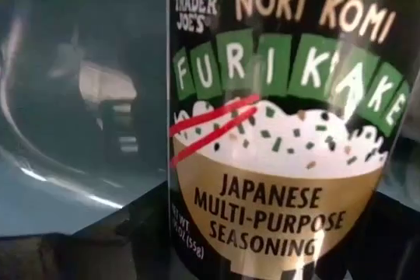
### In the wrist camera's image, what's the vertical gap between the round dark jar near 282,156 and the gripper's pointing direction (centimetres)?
3.3 cm up

